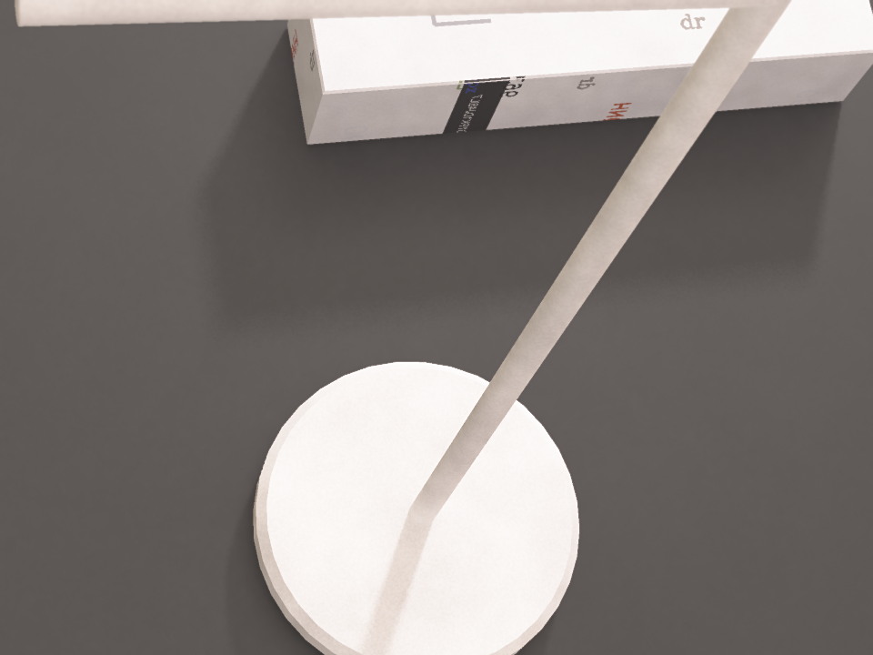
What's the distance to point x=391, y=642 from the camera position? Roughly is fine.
approximately 26 inches
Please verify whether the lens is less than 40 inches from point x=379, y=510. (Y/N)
Y
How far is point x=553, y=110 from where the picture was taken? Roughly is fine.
approximately 29 inches
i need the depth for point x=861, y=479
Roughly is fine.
approximately 29 inches
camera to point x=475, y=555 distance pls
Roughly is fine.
approximately 27 inches
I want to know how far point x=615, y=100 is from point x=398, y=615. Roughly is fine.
approximately 8 inches
